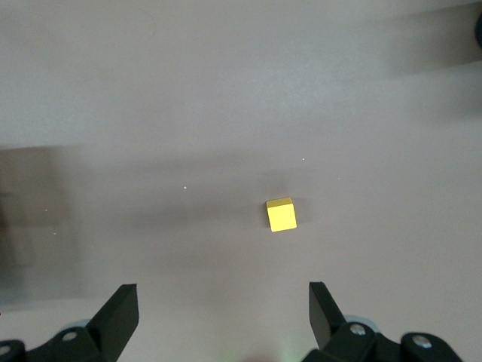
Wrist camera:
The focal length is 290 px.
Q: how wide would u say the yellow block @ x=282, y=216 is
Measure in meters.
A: 0.047 meters
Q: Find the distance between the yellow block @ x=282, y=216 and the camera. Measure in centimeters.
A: 55.7 centimeters
